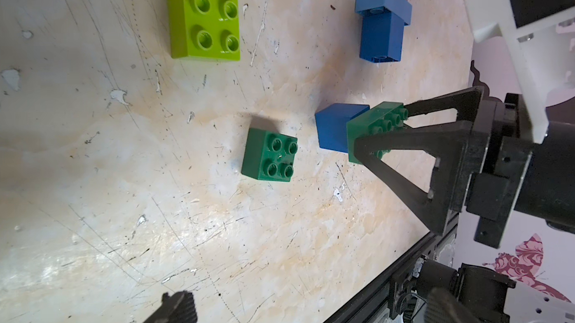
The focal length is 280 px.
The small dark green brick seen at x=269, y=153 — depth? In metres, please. It's 0.186 m away.
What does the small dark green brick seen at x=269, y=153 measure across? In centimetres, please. About 3.6 cm across.
